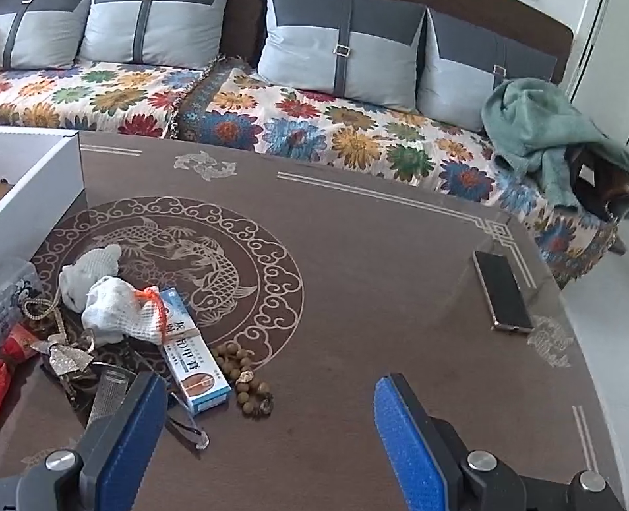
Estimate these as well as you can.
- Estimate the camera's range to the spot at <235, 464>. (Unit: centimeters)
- 33.0 cm
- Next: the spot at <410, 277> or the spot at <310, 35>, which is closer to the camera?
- the spot at <410, 277>
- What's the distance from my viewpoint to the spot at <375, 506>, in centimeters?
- 32.6 cm
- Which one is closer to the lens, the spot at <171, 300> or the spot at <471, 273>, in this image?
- the spot at <171, 300>
